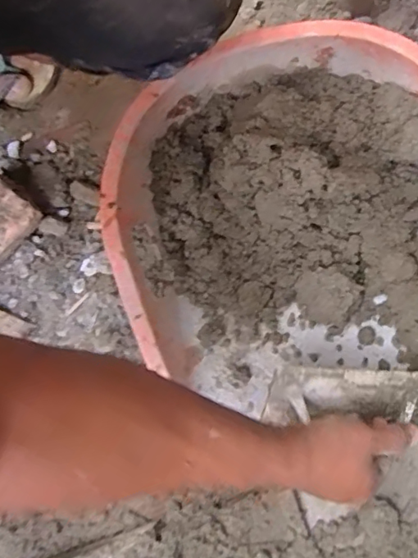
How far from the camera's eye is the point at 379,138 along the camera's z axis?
0.528m

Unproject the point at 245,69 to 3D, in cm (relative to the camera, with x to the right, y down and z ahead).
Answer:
(4.4, -24.3, 56.1)

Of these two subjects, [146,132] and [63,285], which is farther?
[63,285]

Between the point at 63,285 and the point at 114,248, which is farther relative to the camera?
the point at 63,285

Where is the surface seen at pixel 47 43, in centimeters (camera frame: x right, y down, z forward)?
(-13.0, -20.0, 44.1)

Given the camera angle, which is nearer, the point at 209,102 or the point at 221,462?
the point at 221,462

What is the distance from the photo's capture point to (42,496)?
339 millimetres

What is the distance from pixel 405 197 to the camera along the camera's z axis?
21.98 inches

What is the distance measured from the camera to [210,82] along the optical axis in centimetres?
56.5

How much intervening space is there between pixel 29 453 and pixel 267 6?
610mm

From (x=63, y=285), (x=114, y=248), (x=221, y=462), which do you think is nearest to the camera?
(x=221, y=462)

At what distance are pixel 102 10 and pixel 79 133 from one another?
32.3cm

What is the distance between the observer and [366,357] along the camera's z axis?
580mm

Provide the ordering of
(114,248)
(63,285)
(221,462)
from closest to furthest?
(221,462)
(114,248)
(63,285)

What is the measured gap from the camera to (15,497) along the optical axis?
33.4 cm

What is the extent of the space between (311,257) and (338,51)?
235 mm

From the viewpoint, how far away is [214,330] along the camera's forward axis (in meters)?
0.600

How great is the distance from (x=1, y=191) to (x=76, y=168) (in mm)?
97

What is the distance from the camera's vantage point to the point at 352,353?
1.917 ft

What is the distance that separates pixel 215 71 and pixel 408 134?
0.749 feet

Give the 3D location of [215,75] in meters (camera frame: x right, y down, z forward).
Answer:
(0.011, -0.232, 0.560)

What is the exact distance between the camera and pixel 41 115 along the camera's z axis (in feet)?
2.369

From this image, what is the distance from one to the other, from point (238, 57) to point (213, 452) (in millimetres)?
400
